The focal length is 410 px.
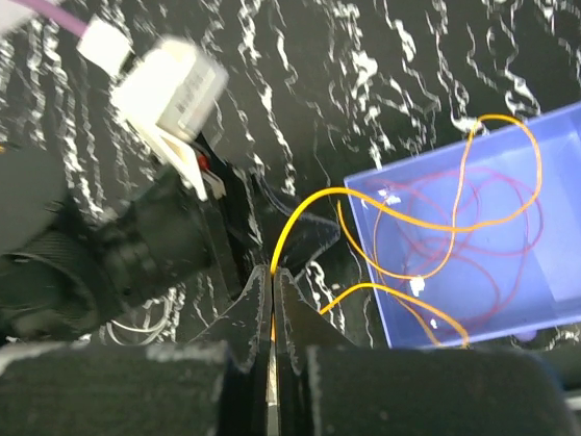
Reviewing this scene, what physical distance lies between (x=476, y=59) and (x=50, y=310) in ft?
1.518

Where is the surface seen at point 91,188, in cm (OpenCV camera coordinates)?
(-29.2, -4.3, 58.7)

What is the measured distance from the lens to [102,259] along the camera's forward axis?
20.5 centimetres

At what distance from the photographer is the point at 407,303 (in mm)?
419

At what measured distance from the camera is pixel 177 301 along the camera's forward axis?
1.661ft

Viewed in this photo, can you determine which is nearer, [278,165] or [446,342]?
[446,342]

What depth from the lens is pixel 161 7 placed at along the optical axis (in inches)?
24.08

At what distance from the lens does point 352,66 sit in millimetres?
493

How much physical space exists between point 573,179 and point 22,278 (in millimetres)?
448

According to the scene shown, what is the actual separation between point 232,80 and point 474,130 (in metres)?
0.306

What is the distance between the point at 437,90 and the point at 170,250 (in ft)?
1.187

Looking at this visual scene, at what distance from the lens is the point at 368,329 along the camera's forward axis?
1.409 ft

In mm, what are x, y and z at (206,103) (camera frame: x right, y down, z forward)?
(-42, -57, 202)

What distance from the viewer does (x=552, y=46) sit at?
0.427 m

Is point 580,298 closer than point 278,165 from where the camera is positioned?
Yes

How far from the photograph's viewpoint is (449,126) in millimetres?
444

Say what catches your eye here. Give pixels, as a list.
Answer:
- orange cable [440,226]

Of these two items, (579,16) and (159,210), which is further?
(579,16)
